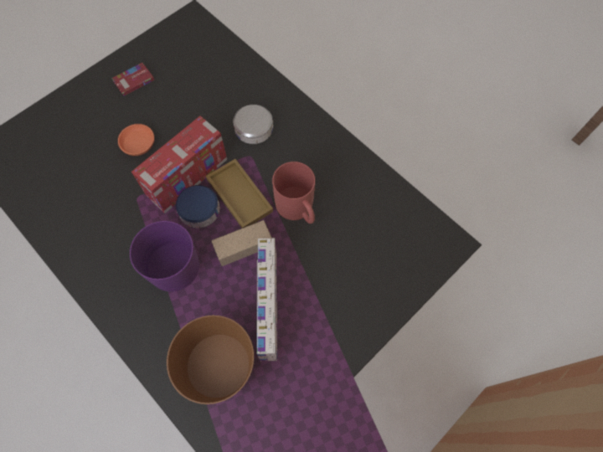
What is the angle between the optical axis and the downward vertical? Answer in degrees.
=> 23 deg
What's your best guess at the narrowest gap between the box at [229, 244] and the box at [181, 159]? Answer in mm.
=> 130 mm
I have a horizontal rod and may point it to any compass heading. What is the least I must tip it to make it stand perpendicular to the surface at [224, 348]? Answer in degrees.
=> 90 deg
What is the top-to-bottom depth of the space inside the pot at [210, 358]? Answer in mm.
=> 89 mm
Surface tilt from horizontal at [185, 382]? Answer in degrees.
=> 80 deg
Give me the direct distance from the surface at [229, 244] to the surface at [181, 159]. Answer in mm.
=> 190 mm
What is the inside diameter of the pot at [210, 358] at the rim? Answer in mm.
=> 140 mm
